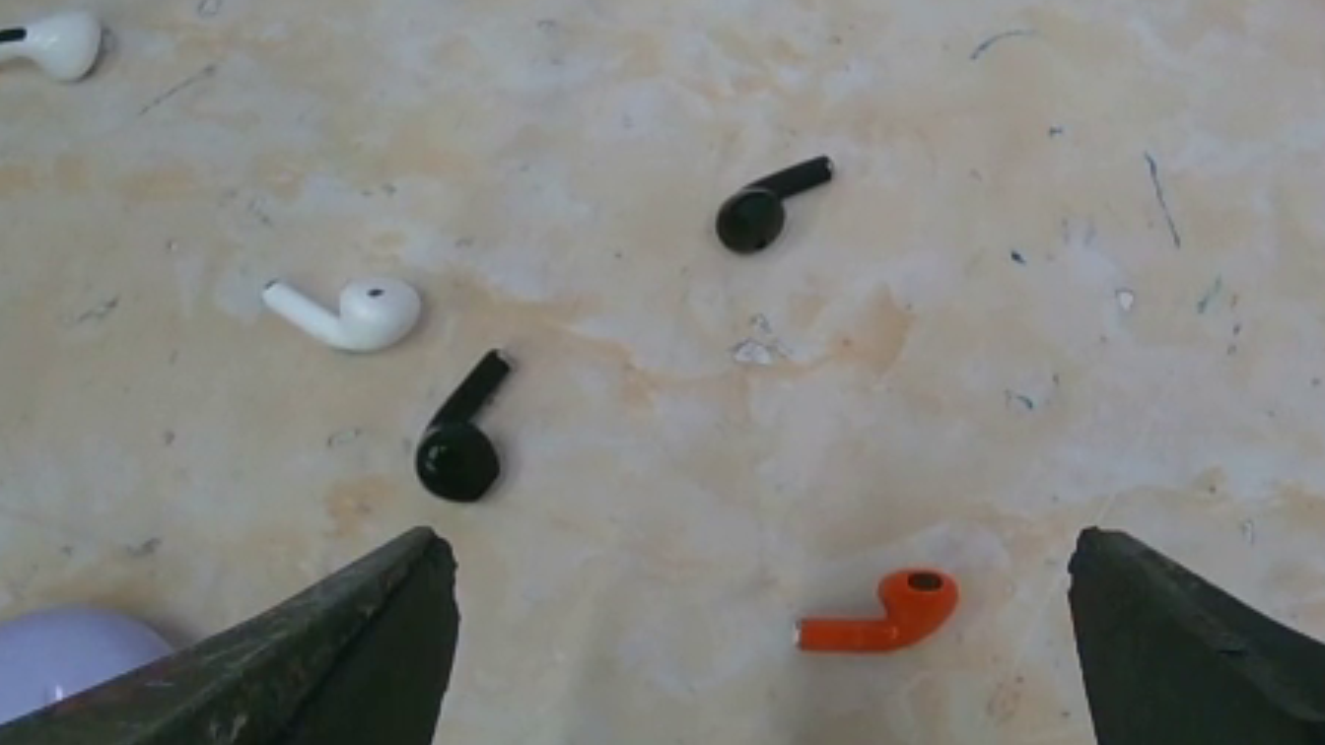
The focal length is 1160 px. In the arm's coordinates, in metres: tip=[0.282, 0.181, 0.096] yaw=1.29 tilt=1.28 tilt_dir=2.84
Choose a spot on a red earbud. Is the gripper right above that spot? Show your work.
Red earbud: pixel (915, 598)
Going straight down, the gripper lands at: (755, 668)
Error right in the image ~ 0.030 m
Error up in the image ~ 0.012 m
Image right, in the arm's axes = (cos(yaw), sin(yaw)) = (cos(1.29), sin(1.29)) = (0.277, 0.961)
Image up, in the arm's axes = (-sin(yaw), cos(yaw)) = (-0.961, 0.277)
Move = error right * image right + error up * image up = 0.030 * (0.277, 0.961) + 0.012 * (-0.961, 0.277) = (-0.003, 0.032) m
Target = tip + move = (0.282, 0.181) + (-0.003, 0.032) = (0.279, 0.213) m
Distance to move = sqrt((-0.003)**2 + 0.032**2) = 0.032 m
Lined up (within 0.02 m)? 0.032 >= 0.02, so no
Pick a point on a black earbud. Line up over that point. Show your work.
Black earbud: pixel (456, 459)
Going straight down, the gripper lands at: (755, 668)
Error right in the image ~ -0.059 m
Error up in the image ~ 0.039 m
Image right, in the arm's axes = (cos(yaw), sin(yaw)) = (cos(1.29), sin(1.29)) = (0.277, 0.961)
Image up, in the arm's axes = (-sin(yaw), cos(yaw)) = (-0.961, 0.277)
Move = error right * image right + error up * image up = -0.059 * (0.277, 0.961) + 0.039 * (-0.961, 0.277) = (-0.054, -0.046) m
Target = tip + move = (0.282, 0.181) + (-0.054, -0.046) = (0.228, 0.135) m
Distance to move = sqrt((-0.054)**2 + (-0.046)**2) = 0.071 m
Lined up before the move (within 0.02 m)? 0.071 >= 0.02, so no
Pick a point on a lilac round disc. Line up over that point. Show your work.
Lilac round disc: pixel (36, 657)
Going straight down, the gripper lands at: (755, 668)
Error right in the image ~ -0.125 m
Error up in the image ~ -0.003 m
Image right, in the arm's axes = (cos(yaw), sin(yaw)) = (cos(1.29), sin(1.29)) = (0.277, 0.961)
Image up, in the arm's axes = (-sin(yaw), cos(yaw)) = (-0.961, 0.277)
Move = error right * image right + error up * image up = -0.125 * (0.277, 0.961) + (-0.003) * (-0.961, 0.277) = (-0.032, -0.121) m
Target = tip + move = (0.282, 0.181) + (-0.032, -0.121) = (0.250, 0.060) m
Distance to move = sqrt((-0.032)**2 + (-0.121)**2) = 0.125 m
Lined up before the move (within 0.02 m)? 0.125 >= 0.02, so no
